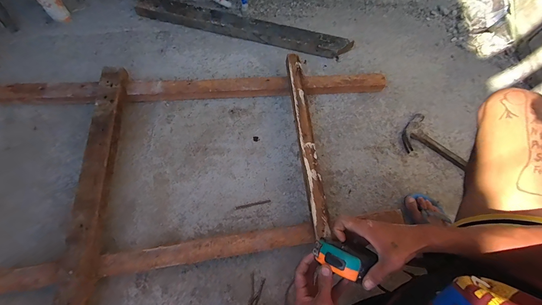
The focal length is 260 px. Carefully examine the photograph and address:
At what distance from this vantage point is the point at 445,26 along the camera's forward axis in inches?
38.92

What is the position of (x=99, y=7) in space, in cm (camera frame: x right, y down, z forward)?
(-64.0, -54.1, 97.1)

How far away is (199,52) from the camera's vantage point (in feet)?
3.018

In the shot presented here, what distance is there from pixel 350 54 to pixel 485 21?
488 millimetres

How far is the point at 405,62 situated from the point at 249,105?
0.576m

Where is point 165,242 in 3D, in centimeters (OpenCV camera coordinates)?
(-28.0, 23.8, 68.9)

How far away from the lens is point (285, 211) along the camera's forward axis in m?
0.737

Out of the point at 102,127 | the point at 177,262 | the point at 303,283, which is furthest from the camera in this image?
the point at 102,127

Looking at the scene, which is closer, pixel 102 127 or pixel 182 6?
pixel 102 127

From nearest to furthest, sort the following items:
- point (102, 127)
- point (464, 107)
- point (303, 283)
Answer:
point (303, 283)
point (102, 127)
point (464, 107)

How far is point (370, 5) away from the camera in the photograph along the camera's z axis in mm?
1002

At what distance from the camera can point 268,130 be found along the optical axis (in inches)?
32.41

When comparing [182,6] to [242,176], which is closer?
[242,176]

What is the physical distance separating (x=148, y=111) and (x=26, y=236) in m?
0.465

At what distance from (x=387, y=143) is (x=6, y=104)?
119.5cm

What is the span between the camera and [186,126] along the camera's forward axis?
81.5cm

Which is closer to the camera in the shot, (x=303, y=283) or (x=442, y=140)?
(x=303, y=283)

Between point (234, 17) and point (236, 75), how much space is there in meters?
0.208

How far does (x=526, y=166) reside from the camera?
43.2 centimetres

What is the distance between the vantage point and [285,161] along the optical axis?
0.785 meters

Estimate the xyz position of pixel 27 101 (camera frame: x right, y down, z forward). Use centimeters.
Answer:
(-75.6, -15.9, 80.7)

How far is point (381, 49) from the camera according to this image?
93.3 cm

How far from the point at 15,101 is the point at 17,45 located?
0.242 meters
